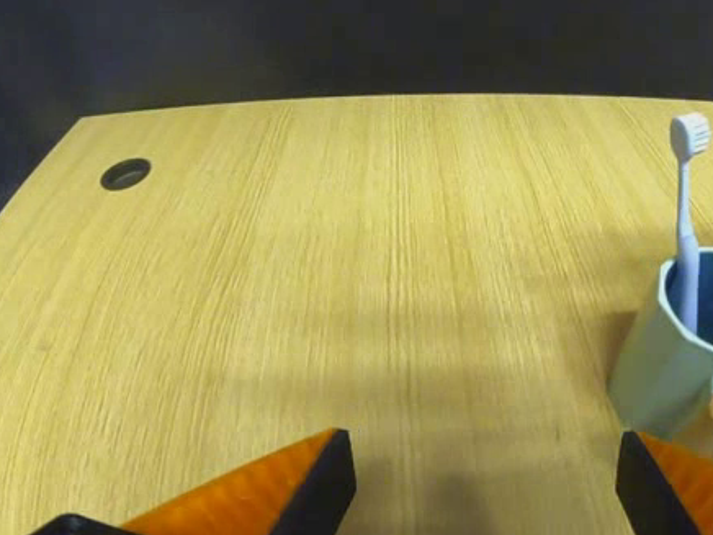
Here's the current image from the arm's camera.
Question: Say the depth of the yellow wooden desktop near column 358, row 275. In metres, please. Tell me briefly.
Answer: The yellow wooden desktop near column 358, row 275 is at a depth of 0.377 m.

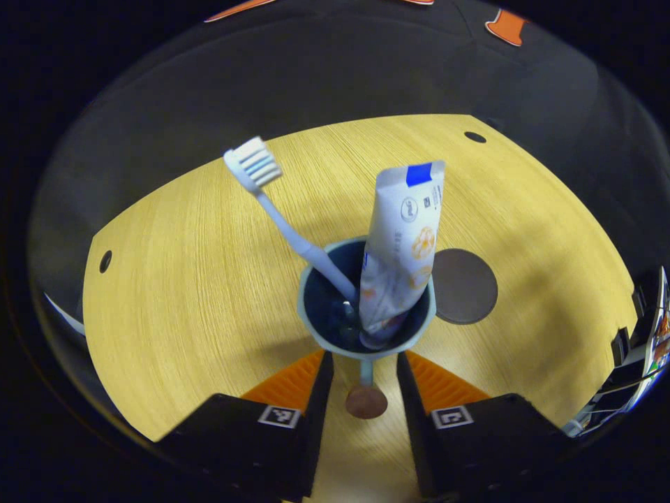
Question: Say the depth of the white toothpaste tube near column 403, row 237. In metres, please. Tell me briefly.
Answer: The white toothpaste tube near column 403, row 237 is at a depth of 0.092 m.

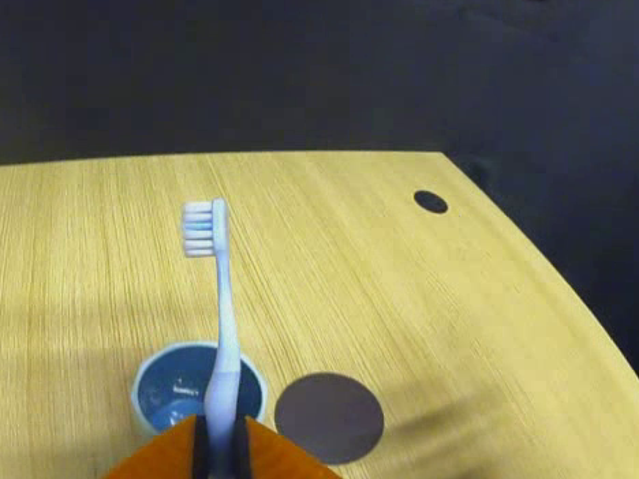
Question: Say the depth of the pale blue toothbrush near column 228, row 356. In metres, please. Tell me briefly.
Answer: The pale blue toothbrush near column 228, row 356 is at a depth of 0.153 m.

